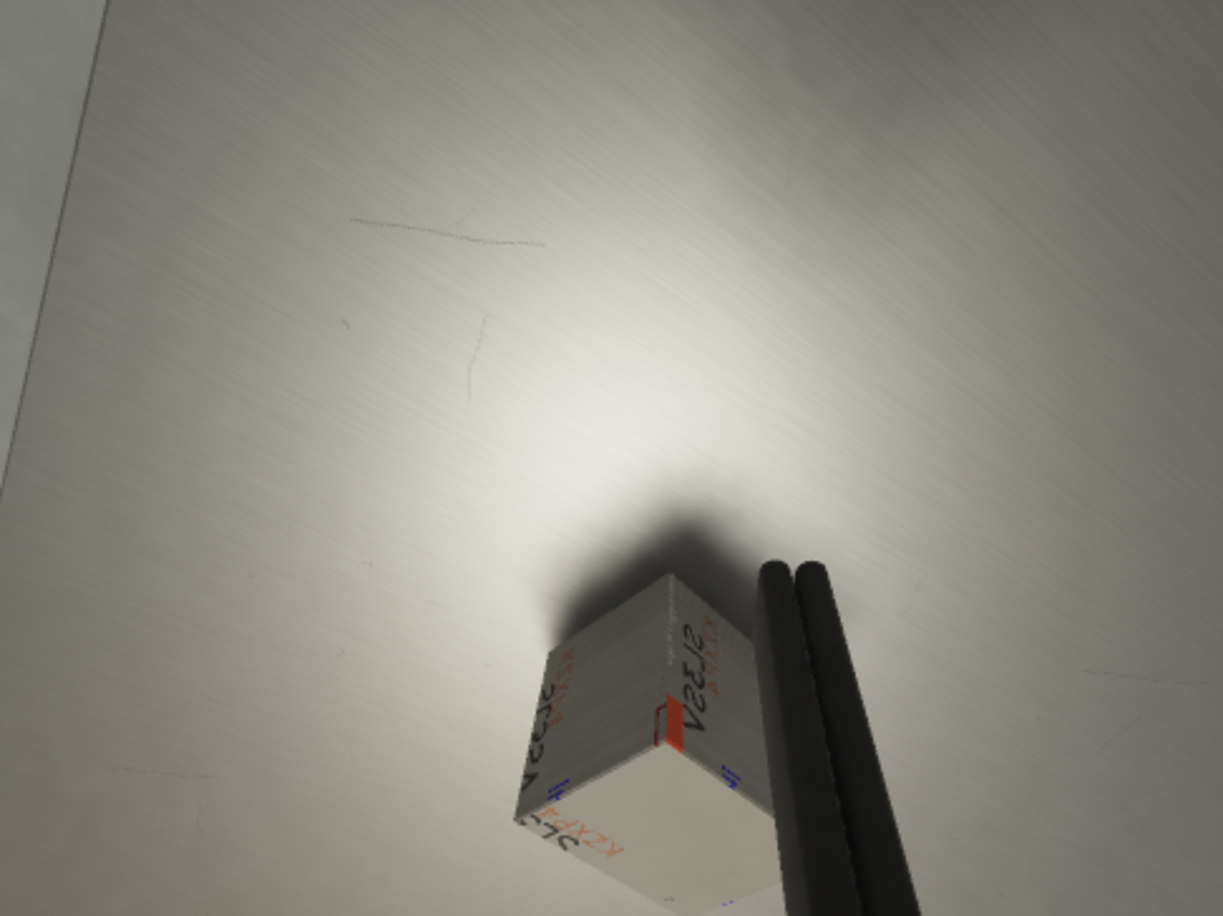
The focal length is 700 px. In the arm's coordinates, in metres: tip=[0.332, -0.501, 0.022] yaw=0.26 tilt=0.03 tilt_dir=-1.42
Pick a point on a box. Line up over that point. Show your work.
Box: at (655, 753)
Spot straight below the gripper: (749, 383)
Offset right in the picture ≈ -0.027 m
Offset up in the picture ≈ -0.085 m
Picture right, in the arm's axes = (cos(yaw), sin(yaw)) = (cos(0.26), sin(0.26)) = (0.966, 0.257)
Picture up, in the arm's axes = (-sin(yaw), cos(yaw)) = (-0.257, 0.966)
Move = offset right × picture right + offset up × picture up = -0.027 × (0.966, 0.257) + (-0.085) × (-0.257, 0.966) = (-0.004, -0.089) m
New position = tip + move = (0.332, -0.501) + (-0.004, -0.089) = (0.328, -0.590) m
Distance to move = √((-0.004)² + (-0.089)²) = 0.089 m
Lined up before the move (within 0.02 m)? 0.089 ≥ 0.02, so no
